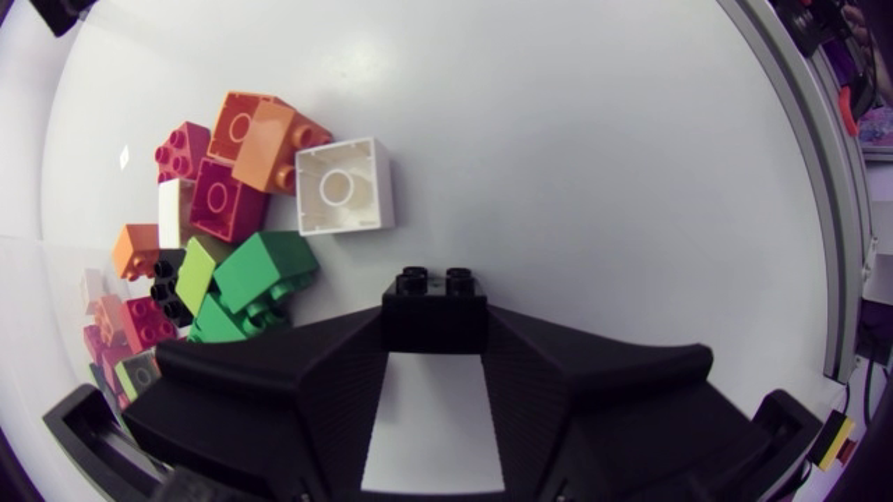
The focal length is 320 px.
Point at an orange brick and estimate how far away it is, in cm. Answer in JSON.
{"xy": [265, 133], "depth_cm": 10.0}
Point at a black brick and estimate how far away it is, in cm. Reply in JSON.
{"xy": [436, 310], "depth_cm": 9.3}
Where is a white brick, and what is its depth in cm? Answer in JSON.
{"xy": [343, 187], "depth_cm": 10.9}
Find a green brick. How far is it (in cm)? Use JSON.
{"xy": [265, 272], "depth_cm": 10.0}
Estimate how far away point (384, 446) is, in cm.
12.8
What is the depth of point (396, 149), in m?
0.126
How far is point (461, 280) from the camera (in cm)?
10.0
